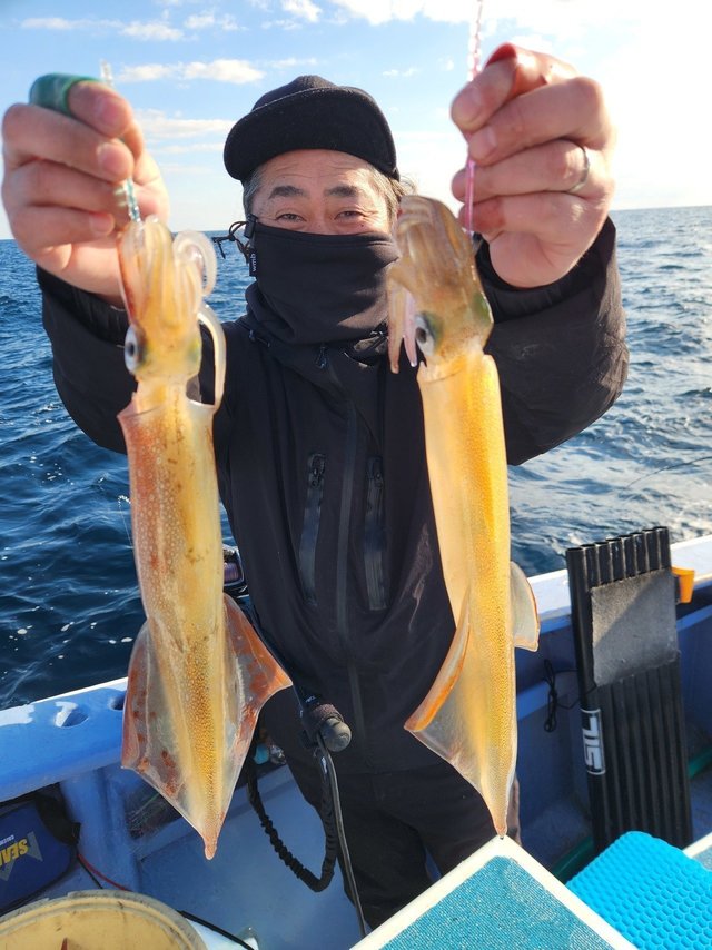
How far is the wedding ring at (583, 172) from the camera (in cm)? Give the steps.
Endpoints: (585, 146), (573, 195)
Actual size ≈ 2.2 cm
Apparent size = sqrt((585 - 573)^2 + (195 - 146)^2) = 50 px
Focal length ≈ 630 px
Distance = focal length * actual size / apparent size = 630 * 2.2 / 50 = 27.7 cm
